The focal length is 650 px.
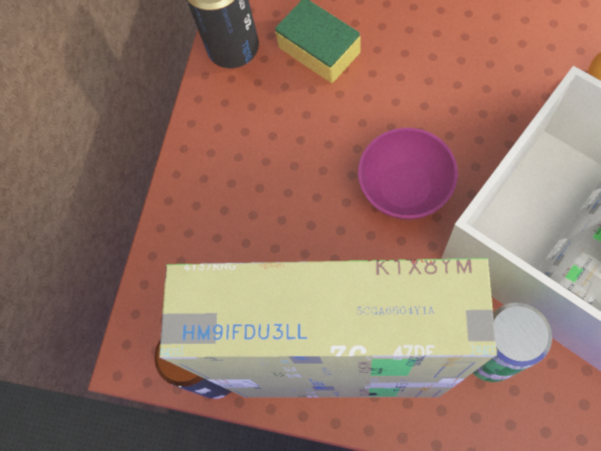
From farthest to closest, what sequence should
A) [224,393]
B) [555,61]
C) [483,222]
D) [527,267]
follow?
1. [555,61]
2. [483,222]
3. [224,393]
4. [527,267]

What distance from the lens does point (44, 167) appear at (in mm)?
757

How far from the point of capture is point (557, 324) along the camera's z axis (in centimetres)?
62.4

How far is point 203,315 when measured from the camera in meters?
0.39

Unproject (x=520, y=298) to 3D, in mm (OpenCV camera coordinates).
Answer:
(212, 70, 631)

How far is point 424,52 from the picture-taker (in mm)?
786

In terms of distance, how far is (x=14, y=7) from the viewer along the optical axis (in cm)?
65.5

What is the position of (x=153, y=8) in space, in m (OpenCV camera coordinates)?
(-0.218, -0.322, 0.973)

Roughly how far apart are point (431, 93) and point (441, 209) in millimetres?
145

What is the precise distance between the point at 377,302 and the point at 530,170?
40.8cm

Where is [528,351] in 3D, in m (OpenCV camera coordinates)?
(0.185, 0.103, 0.532)

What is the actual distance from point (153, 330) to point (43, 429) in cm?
85.1

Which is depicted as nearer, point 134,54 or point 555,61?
point 555,61

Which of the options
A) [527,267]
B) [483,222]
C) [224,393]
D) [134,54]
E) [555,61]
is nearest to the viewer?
[527,267]

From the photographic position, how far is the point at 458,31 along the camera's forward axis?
31.17 inches

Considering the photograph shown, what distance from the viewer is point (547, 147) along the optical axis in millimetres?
729

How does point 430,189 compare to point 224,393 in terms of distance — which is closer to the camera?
point 224,393

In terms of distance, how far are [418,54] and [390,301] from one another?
1.572ft

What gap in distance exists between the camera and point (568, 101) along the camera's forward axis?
2.186ft

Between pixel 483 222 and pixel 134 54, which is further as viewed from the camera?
pixel 134 54

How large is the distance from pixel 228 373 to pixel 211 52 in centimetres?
44.1

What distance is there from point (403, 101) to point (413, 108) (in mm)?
15

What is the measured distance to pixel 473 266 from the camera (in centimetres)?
38.9
